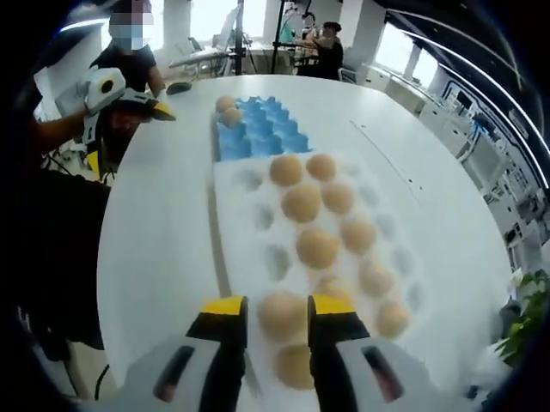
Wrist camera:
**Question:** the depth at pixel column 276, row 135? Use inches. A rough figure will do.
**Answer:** I'd say 11 inches.

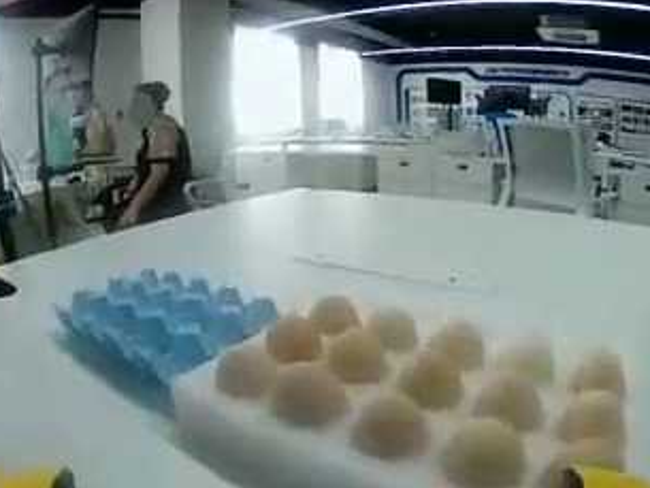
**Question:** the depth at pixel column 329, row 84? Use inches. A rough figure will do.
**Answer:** I'd say 251 inches.

